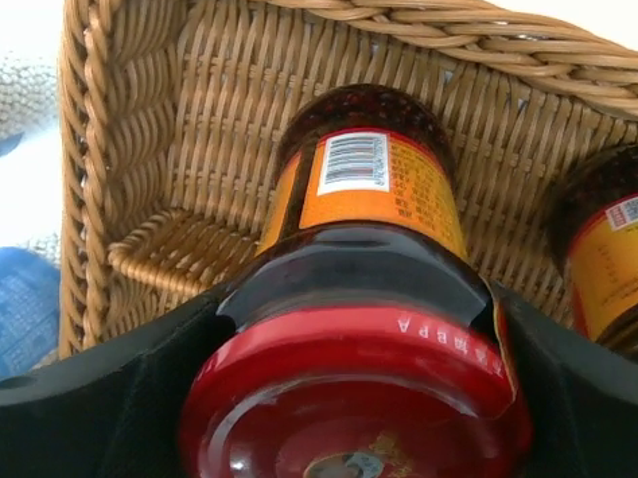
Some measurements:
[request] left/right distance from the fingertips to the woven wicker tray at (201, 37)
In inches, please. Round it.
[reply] Left 3 inches
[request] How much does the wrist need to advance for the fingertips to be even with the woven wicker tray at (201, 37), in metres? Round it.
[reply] 0.11 metres
